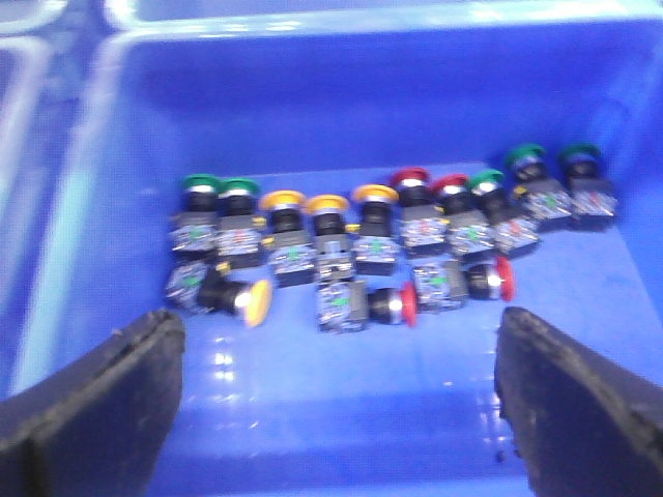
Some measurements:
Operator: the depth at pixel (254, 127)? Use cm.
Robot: 43.5 cm
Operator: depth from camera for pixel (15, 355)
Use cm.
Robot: 28.4 cm
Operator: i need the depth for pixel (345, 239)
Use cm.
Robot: 41.8 cm
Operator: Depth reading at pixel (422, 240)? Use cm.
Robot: 42.8 cm
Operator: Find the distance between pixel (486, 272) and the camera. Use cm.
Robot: 40.8 cm
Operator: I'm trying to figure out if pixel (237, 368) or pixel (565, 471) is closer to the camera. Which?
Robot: pixel (565, 471)
